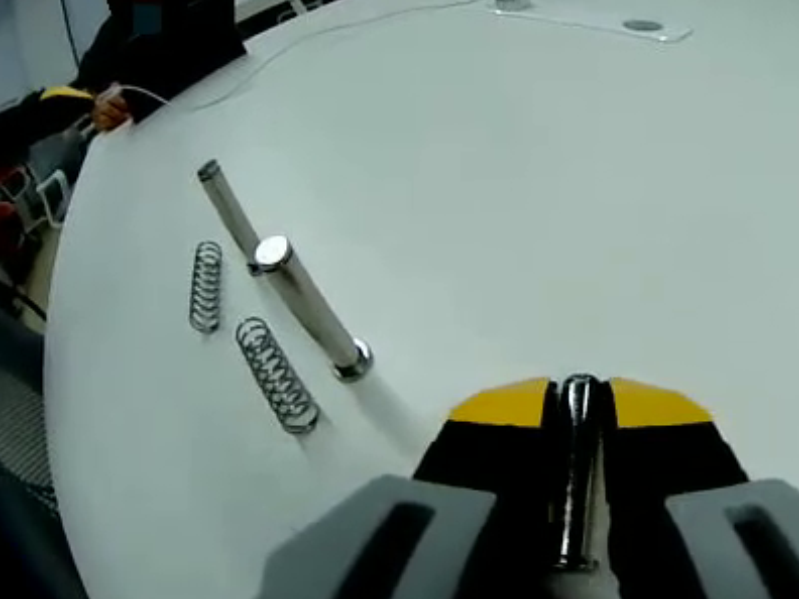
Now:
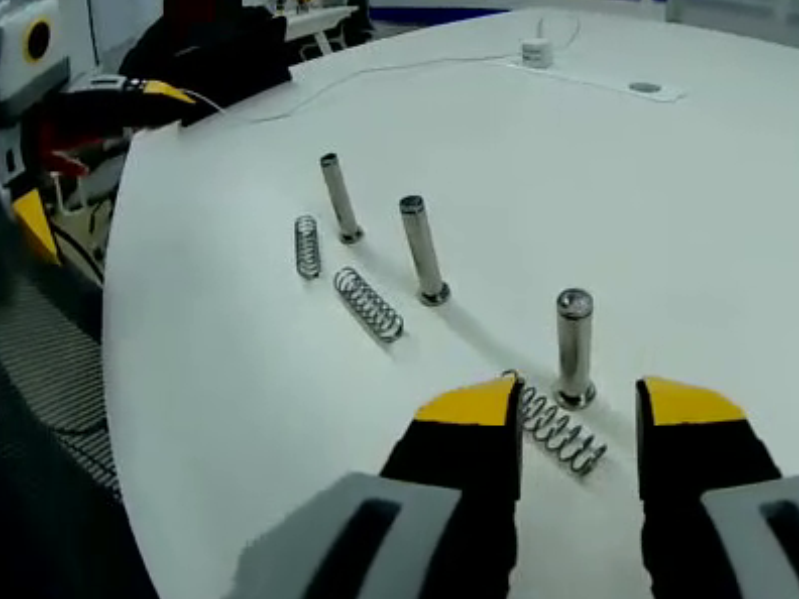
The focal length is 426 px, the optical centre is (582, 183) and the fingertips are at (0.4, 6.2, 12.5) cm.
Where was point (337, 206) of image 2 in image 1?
[234, 230]
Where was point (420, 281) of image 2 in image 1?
[329, 347]
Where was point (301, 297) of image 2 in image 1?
[202, 354]
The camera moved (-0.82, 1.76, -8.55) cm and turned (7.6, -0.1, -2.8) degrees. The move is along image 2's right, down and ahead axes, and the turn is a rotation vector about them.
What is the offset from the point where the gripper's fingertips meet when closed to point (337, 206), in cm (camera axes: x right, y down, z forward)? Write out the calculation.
Same point in image 1: (234, 230)
Lens distortion: too large to triangulate
Depth ≈ 22.7 cm
Right of the camera ≈ -14.8 cm
Down from the camera ≈ 1.4 cm
From the fingertips = (right, down, depth) - fingertips = (-14.8, 1.4, 22.7) - (0.4, 6.2, 12.5) = (-15.2, -4.8, 10.2) cm
Would closing now pinch that exact spot? no
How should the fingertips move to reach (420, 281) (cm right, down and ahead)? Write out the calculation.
Same point in image 1: (329, 347)
Lens distortion: too large to triangulate
Depth ≈ 19.5 cm
Right of the camera ≈ -8.0 cm
Down from the camera ≈ 4.8 cm
From the fingertips = (right, down, depth) - fingertips = (-8.0, 4.8, 19.5) - (0.4, 6.2, 12.5) = (-8.4, -1.4, 7.0) cm
Would closing now pinch that exact spot? no
